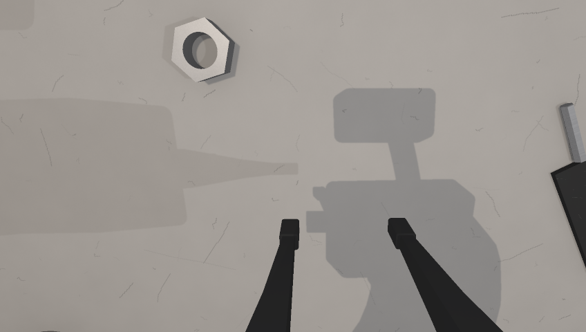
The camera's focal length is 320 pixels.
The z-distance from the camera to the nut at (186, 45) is 19.4 centimeters.
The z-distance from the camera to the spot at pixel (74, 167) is 23.2 centimeters.
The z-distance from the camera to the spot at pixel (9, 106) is 22.0 centimeters.
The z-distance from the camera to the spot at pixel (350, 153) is 22.4 centimeters.
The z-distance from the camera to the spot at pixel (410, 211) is 23.5 centimeters.
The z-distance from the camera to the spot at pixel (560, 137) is 21.6 centimeters.
